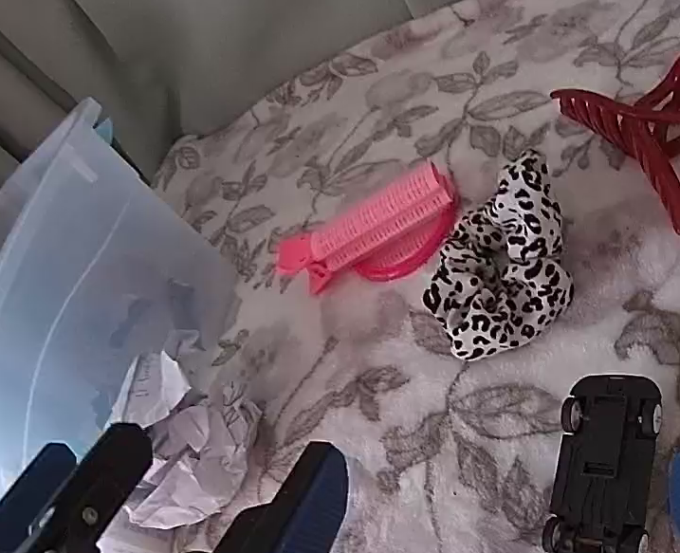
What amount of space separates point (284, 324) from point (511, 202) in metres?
0.175

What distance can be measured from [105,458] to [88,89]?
0.498 m

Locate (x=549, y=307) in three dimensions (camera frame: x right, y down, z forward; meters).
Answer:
(0.086, 0.013, 0.228)

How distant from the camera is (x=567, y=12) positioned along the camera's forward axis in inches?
13.99

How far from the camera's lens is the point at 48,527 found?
139 millimetres

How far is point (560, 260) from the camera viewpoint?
0.823 ft

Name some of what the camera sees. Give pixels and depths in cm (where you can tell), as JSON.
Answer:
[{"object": "leopard-print scrunchie", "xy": [501, 261]}, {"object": "black toy car", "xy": [601, 480], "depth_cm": 17.0}, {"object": "clear plastic bin", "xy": [45, 281]}, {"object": "pink hair roller clip", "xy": [368, 232], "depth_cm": 31.4}]

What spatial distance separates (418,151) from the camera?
1.194 ft

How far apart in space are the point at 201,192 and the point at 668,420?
0.461m

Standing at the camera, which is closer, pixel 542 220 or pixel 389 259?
pixel 542 220

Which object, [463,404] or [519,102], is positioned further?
[519,102]

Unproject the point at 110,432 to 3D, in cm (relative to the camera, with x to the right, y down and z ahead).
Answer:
(-7.8, 4.9, 17.7)

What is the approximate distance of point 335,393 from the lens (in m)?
0.299

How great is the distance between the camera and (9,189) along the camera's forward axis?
1.387 feet

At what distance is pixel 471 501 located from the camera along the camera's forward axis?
21.8cm

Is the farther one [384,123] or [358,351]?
[384,123]

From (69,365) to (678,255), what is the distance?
0.309m

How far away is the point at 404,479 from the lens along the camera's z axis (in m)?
0.245
